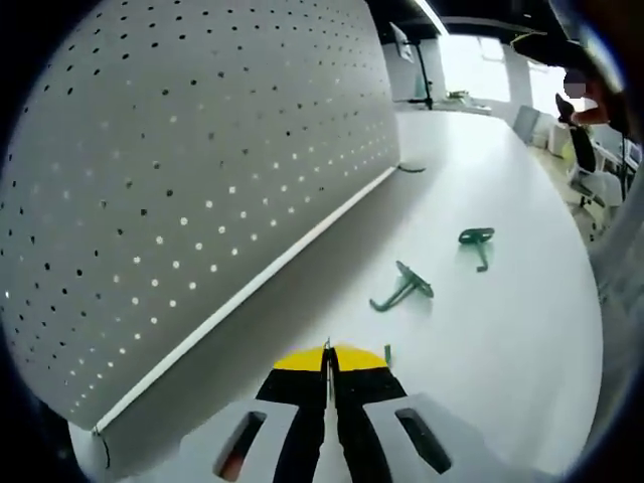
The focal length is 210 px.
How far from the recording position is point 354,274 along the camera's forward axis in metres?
0.203

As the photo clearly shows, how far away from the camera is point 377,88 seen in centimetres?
28.2

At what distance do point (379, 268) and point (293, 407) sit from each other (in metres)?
0.163

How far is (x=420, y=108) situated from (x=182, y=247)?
2201 mm

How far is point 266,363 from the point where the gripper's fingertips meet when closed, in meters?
0.065

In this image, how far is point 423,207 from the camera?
0.265m

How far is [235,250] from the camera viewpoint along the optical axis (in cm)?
18.8

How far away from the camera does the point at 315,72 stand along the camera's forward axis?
0.188 m

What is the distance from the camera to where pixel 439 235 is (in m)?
0.215

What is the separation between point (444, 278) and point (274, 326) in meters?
0.158

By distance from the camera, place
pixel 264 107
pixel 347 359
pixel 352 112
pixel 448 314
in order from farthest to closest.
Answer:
1. pixel 352 112
2. pixel 264 107
3. pixel 448 314
4. pixel 347 359

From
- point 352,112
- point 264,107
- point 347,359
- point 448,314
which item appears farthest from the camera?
point 352,112

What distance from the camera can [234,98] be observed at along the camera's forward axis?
139mm

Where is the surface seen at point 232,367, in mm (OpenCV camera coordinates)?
(-78, 101, 146)

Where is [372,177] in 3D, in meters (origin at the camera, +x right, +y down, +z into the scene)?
(0.078, -0.113, 0.337)

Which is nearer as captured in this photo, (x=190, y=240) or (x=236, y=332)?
(x=190, y=240)

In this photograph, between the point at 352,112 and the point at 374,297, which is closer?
the point at 374,297

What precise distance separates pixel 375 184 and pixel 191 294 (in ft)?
1.025

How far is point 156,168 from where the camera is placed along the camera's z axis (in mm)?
113

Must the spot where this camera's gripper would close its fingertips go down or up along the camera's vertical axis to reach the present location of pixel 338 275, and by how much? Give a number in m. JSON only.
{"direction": "up", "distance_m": 0.022}

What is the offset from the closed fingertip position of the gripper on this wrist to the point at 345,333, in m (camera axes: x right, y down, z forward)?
(0.018, 0.017, 0.031)

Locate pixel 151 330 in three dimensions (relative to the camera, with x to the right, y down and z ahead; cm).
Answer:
(-15.6, 7.6, 13.2)

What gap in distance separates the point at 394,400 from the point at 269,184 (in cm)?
19.6

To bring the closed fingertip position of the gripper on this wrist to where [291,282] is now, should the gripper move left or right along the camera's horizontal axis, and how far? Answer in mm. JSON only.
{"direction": "left", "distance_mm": 32}

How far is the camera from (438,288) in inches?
6.48

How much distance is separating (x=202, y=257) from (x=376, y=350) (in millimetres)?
160

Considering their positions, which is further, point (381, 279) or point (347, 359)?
point (381, 279)
